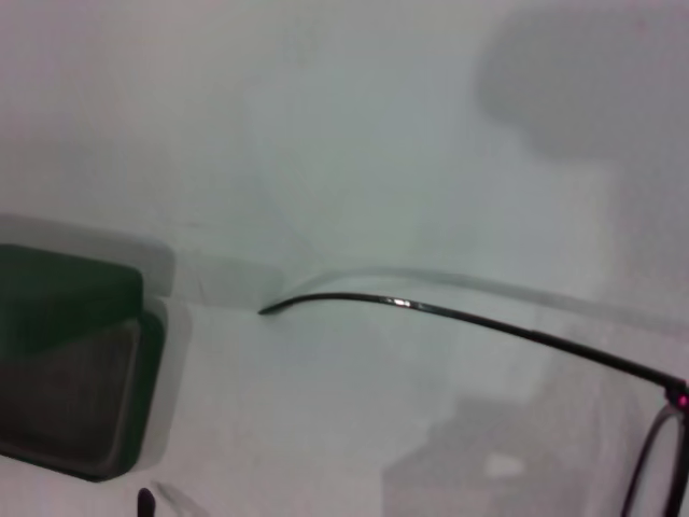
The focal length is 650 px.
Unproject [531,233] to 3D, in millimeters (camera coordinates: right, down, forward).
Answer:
(68, -10, 247)

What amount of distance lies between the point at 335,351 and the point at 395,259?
44 millimetres

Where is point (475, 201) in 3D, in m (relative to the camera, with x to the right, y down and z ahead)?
(0.048, -0.023, 0.254)

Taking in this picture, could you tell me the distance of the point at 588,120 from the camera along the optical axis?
248 millimetres

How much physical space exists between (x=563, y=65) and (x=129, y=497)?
0.814ft

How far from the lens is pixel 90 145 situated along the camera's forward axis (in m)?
0.302

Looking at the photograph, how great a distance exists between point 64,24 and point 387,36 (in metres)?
0.159

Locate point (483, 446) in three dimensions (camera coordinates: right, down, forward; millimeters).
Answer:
(49, 69, 244)

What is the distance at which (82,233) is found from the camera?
0.971 ft

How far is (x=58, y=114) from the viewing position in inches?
12.15

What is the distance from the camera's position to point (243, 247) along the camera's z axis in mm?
275

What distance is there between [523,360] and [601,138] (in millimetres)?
88

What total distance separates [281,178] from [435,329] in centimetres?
9.0

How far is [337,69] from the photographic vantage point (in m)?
0.274

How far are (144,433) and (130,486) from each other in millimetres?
23

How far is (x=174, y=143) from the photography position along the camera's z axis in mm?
290

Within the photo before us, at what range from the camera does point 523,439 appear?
24.1cm

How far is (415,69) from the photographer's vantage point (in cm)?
26.5
